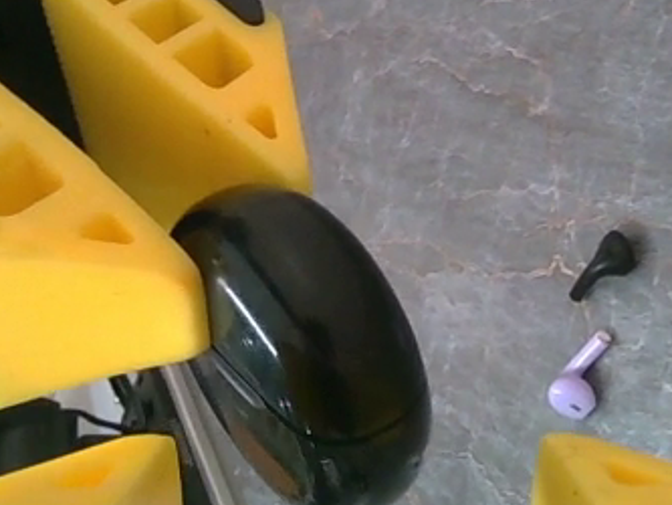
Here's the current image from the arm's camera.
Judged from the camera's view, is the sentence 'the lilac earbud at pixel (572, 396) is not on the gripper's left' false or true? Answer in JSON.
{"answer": "true"}
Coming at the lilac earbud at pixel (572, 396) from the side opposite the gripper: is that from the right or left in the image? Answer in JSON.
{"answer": "right"}
